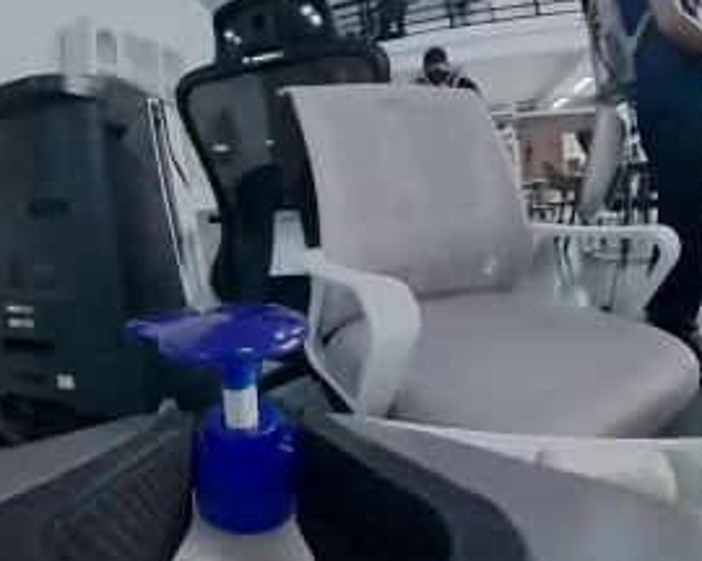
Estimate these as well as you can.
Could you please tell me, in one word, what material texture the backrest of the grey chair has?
Mesh
How far is the dark bin at x=48, y=245 from me, looking through this camera, in inches?
29.4in
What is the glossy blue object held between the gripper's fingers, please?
A pump dispenser top
Compared with point x=542, y=94, is point x=3, y=398 closer to the camera? Reply YES or NO.
YES
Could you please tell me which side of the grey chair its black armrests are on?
The grey chair's armrests are actually white, and there is one on each side.
